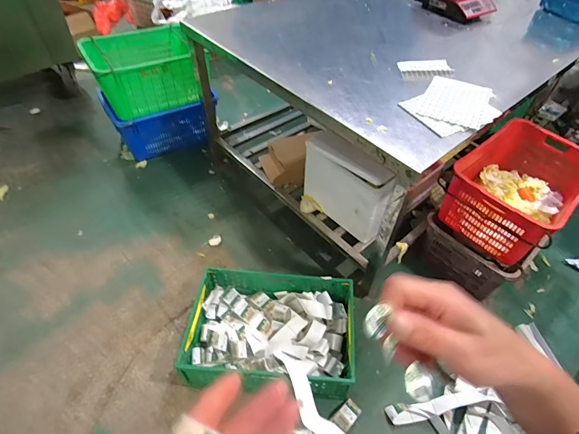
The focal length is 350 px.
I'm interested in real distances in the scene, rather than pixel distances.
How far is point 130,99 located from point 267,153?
2.436 ft

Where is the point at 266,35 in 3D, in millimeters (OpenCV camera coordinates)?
(-97, -798, 1536)

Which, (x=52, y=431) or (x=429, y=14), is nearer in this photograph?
(x=52, y=431)

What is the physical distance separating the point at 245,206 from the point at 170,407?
1007 mm

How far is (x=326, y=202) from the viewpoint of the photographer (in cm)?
154.5

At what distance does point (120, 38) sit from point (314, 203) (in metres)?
1.429

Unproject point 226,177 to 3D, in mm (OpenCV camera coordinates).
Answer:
(-358, -230, 2020)

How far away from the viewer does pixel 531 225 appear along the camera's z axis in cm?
111.9

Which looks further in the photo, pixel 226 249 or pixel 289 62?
pixel 226 249

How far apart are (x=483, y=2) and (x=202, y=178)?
70.61 inches

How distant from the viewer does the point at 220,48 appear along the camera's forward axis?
1.471 meters

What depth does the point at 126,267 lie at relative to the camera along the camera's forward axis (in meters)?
1.628

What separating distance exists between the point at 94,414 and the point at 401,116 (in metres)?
1.465

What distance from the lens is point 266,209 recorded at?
1884mm

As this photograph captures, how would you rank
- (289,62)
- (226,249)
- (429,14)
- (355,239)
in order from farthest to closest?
(429,14), (226,249), (355,239), (289,62)

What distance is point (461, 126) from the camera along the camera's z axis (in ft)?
3.489

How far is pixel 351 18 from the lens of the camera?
160.5 cm

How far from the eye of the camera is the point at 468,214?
1.312 m

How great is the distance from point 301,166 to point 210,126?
588 mm

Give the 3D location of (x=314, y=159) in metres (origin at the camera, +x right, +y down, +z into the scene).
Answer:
(0.109, -0.240, 1.450)

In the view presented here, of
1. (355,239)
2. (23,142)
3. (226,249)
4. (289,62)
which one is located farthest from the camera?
(23,142)

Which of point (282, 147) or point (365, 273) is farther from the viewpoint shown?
point (282, 147)

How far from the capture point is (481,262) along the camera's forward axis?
4.384ft
